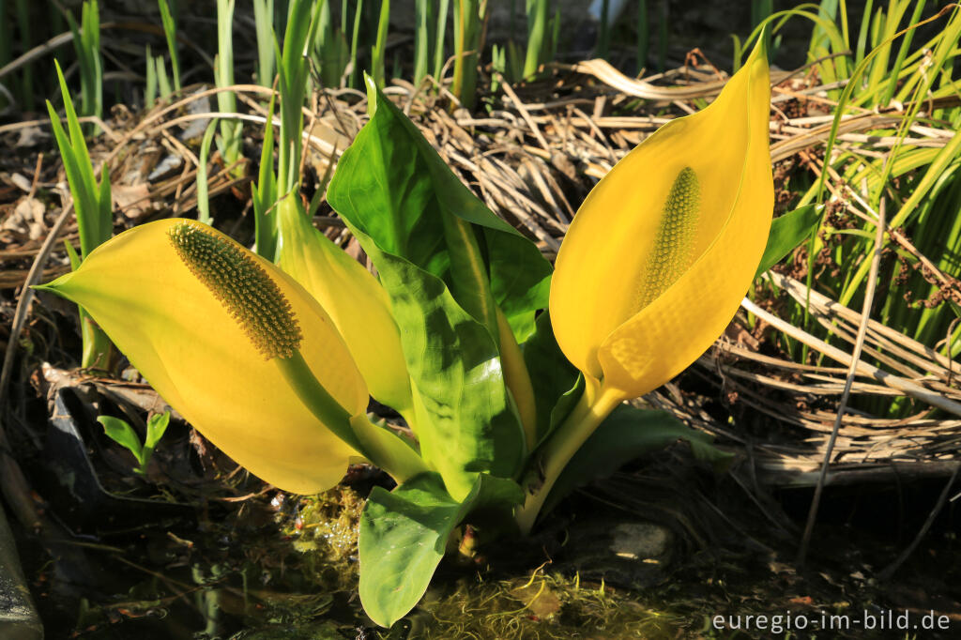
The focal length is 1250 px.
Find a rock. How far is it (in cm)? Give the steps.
Position in the image: (618, 552)
Edges: (563, 549), (672, 555)
Size in pixels = √((672 - 563)² + (555 - 549)²) = 109 px
Physical size ≈ 6.0 cm
Depth = focal length × physical size / size in pixels = 1250 × 6.0 / 109 = 68.8 cm
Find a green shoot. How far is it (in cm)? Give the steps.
Position in the image: (84, 213)
Edges: (58, 64), (102, 369)
Size in pixels = √((102 - 58)² + (369 - 64)²) = 308 px
Physical size ≈ 18.8 cm
Depth = focal length × physical size / size in pixels = 1250 × 18.8 / 308 = 76.3 cm
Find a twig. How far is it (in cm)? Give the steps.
Position in the image: (848, 383)
Edges: (802, 564), (883, 201)
Size in pixels = √((883 - 802)² + (564 - 201)²) = 372 px
Physical size ≈ 21.1 cm
Depth = focal length × physical size / size in pixels = 1250 × 21.1 / 372 = 70.9 cm
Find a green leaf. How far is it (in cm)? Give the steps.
Position in the image: (443, 291)
Edges: (373, 86), (501, 476)
Size in pixels = √((501 - 373)² + (476 - 86)²) = 410 px
Physical size ≈ 20.2 cm
Depth = focal length × physical size / size in pixels = 1250 × 20.2 / 410 = 61.6 cm
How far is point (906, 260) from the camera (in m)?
0.78
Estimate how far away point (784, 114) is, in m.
0.89
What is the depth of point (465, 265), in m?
0.63
